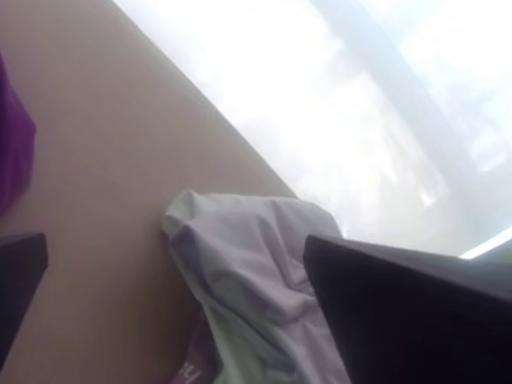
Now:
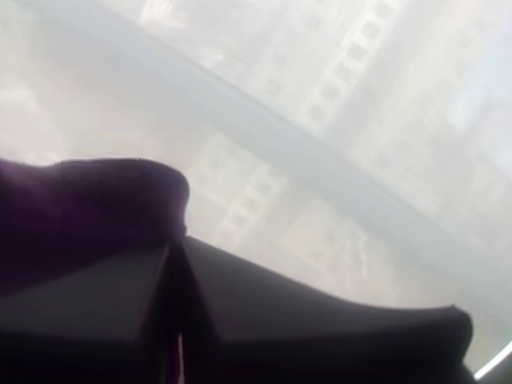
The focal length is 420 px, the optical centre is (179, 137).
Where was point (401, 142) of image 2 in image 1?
[430, 17]
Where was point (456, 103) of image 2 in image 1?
[483, 3]
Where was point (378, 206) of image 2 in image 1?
[398, 67]
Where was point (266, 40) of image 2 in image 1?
out of view
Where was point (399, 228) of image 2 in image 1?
[411, 93]
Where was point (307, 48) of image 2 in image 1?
out of view
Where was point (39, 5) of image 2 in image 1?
out of view
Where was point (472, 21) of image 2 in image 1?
out of view
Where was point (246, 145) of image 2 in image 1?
out of view
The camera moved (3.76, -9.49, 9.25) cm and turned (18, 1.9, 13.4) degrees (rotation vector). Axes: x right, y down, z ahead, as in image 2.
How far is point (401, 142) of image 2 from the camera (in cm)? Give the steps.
Match in image 1: (430, 17)
Lens distortion: too large to triangulate
Depth ≈ 51.1 cm
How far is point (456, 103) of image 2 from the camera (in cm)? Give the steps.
Match in image 1: (483, 3)
Lens distortion: too large to triangulate
Depth ≈ 47.1 cm
